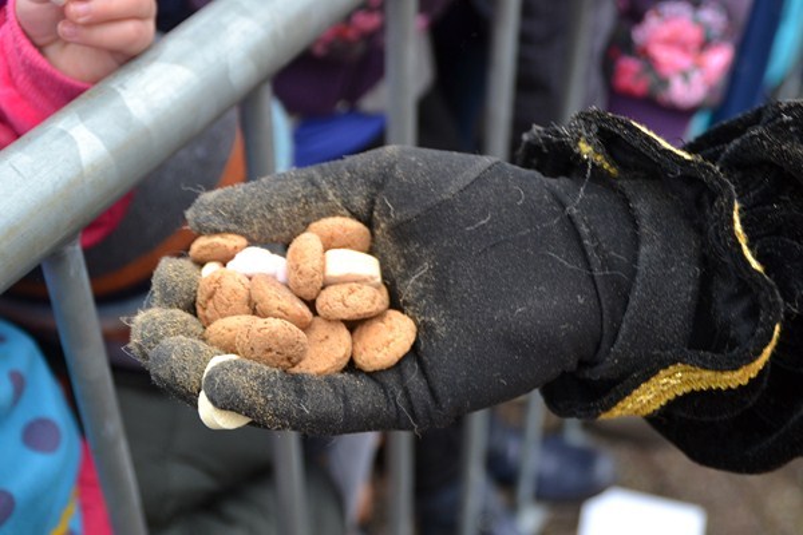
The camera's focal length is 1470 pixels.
Q: So is the white candy seen at (213, 411) further from the camera than 20 cm, would you say? Answer yes or no.
A: Yes
Q: In this picture, how far from the camera is the black velvet cuff seen at (699, 282)?
A: 47.3 cm
Q: Give the depth of the surface at (94, 404) relative to the camera.
A: 45.9 cm
Q: Could you check if the black glove seen at (436, 268) is closer to the camera than 77 cm? Answer yes or no.
A: Yes
Q: Please compare the surface at (645, 364) and the surface at (395, 35) and say which is nearer to the camera.
A: The surface at (645, 364)
Q: Can you tell how far the round spice cookie seen at (352, 301) is from the camera?
A: 44.6 cm
